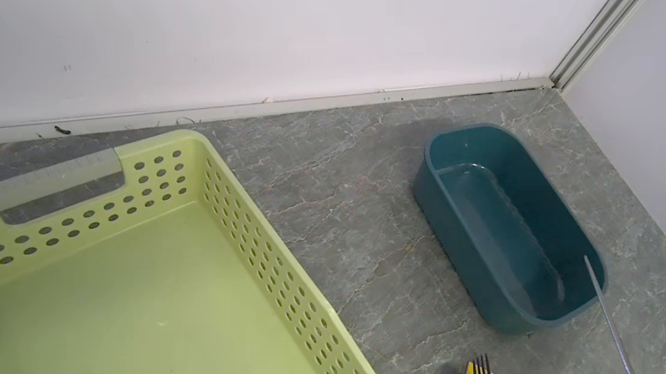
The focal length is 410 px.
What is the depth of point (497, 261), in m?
0.51
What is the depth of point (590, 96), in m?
0.79
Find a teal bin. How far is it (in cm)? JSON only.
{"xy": [511, 236], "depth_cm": 53.5}
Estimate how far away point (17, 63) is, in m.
0.36
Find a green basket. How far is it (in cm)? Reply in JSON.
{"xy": [125, 361], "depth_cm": 31.6}
